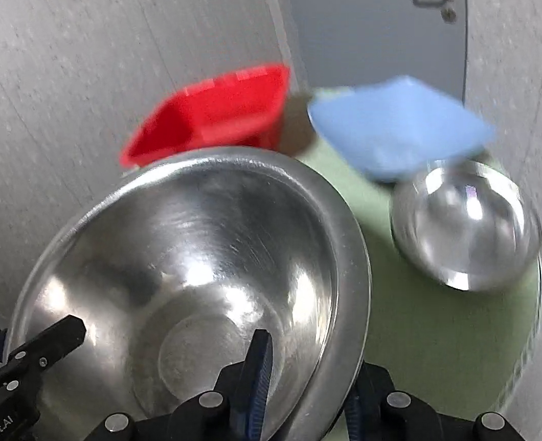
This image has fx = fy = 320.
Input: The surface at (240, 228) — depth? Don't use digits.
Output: Seven inches.
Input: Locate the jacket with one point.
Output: Not in frame.
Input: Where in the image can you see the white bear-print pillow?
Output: No white bear-print pillow in view.
